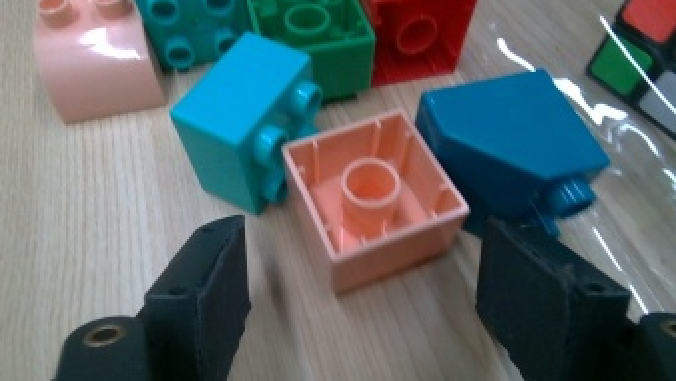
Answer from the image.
Would you mind estimating how wide the teal brick at (240,120) is? Use a full sentence.
Answer: Edge to edge, the teal brick at (240,120) spans 26 millimetres.
The teal brick at (240,120) — real length? Use a full sentence.
Answer: The estimate for the length of the teal brick at (240,120) is 43 millimetres.
Report the depth value at the teal brick at (240,120). Use a full sentence.
Answer: In this image, the depth of the teal brick at (240,120) is roughly 95 millimetres.
How far off is the dark blue brick at (507,146) from whoever took this picture? Use a full sentence.
Answer: The estimated depth of the dark blue brick at (507,146) from the camera is 92 millimetres.
